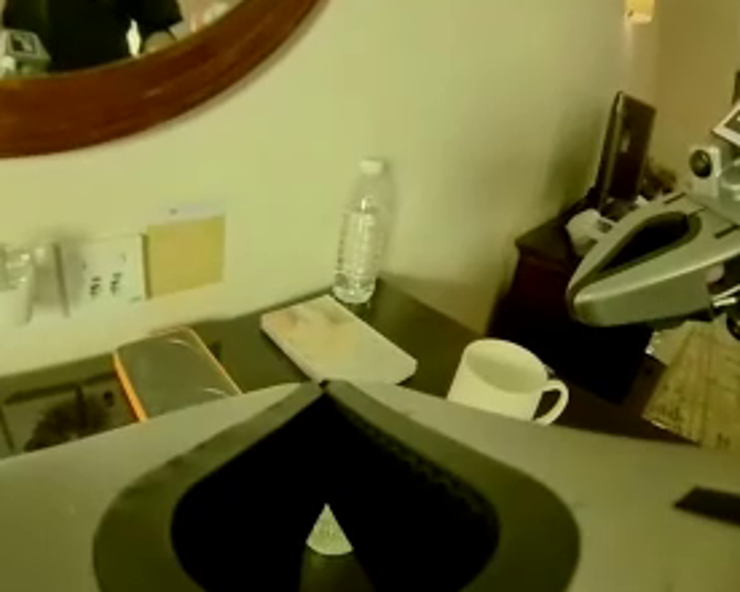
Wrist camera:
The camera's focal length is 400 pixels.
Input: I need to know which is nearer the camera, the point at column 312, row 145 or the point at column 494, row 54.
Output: the point at column 312, row 145
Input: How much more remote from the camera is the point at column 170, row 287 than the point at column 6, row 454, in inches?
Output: ~7.1 in
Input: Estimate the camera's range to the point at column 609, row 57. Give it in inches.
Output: ~59.4 in
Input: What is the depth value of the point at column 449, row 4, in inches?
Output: ~23.5 in
